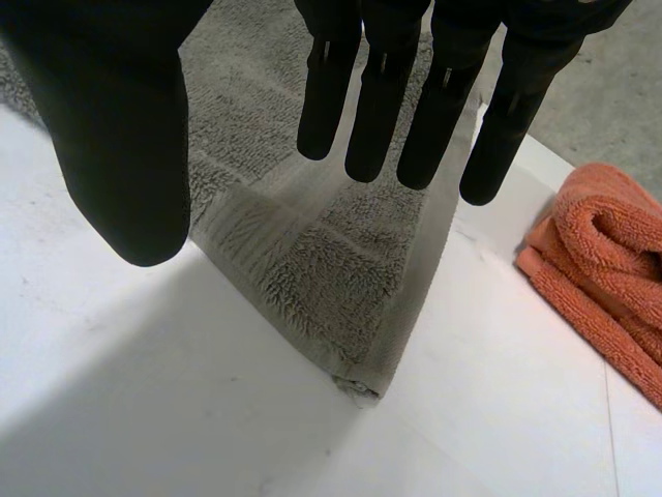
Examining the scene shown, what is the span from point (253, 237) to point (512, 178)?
312 millimetres

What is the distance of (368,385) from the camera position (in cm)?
16.3

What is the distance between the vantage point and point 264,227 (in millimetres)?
189

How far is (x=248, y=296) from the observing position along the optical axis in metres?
0.166

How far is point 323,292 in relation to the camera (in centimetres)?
18.1

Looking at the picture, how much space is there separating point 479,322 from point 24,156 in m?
0.225

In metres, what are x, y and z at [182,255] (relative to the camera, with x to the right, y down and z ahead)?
(-0.059, 0.004, 0.165)

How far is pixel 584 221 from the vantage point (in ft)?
0.758

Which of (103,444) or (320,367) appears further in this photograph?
(320,367)

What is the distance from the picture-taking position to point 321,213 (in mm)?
214

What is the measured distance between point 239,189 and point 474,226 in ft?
0.574

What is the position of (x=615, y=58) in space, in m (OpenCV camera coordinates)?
(0.357, -0.231, 0.500)

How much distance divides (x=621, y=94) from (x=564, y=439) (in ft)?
1.656

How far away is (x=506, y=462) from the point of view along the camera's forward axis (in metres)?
0.167

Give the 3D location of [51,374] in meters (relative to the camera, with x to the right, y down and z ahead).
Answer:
(-0.081, 0.038, 0.118)

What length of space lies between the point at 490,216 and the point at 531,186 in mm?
127

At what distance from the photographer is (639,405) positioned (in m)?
0.231

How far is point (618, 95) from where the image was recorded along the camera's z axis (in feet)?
1.692

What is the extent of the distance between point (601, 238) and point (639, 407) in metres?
0.099

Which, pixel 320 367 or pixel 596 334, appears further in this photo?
pixel 596 334

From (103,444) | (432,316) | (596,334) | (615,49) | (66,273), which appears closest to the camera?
(103,444)

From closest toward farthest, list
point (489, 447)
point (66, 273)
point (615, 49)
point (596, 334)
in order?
point (66, 273), point (489, 447), point (596, 334), point (615, 49)

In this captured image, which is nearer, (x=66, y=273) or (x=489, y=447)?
(x=66, y=273)
